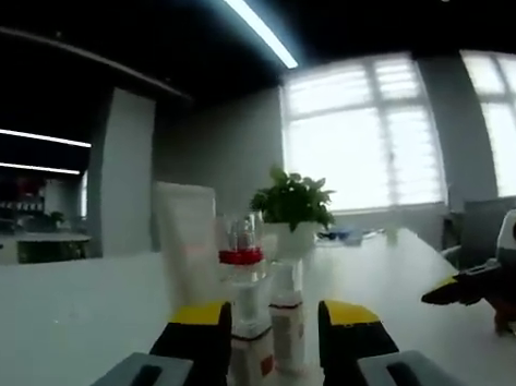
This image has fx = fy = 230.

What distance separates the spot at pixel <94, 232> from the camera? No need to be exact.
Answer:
Approximately 2.2 m
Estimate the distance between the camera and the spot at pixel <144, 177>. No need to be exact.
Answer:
Approximately 2.6 m
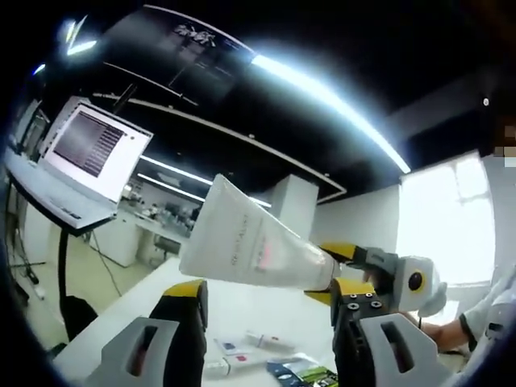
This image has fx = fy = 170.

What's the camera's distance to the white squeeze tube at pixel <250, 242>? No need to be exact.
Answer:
Approximately 0.1 m
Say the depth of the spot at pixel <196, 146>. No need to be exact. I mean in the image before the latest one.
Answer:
Approximately 3.2 m
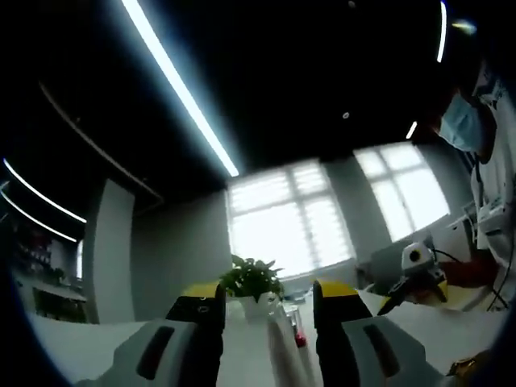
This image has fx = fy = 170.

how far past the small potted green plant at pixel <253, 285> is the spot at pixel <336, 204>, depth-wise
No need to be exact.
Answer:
Approximately 1.7 m
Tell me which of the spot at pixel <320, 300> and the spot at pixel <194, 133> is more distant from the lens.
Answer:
The spot at pixel <194, 133>
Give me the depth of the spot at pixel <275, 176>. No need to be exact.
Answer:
Approximately 2.9 m
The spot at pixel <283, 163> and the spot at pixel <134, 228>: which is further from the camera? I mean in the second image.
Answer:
The spot at pixel <283, 163>
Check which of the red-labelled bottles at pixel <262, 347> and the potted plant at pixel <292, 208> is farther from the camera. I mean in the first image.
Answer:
The potted plant
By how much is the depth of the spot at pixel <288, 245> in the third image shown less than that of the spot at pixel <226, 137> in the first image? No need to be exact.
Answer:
0.6 m
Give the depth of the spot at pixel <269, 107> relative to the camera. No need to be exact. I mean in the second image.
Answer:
Approximately 2.1 m
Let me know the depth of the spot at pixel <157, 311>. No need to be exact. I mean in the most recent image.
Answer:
Approximately 2.1 m
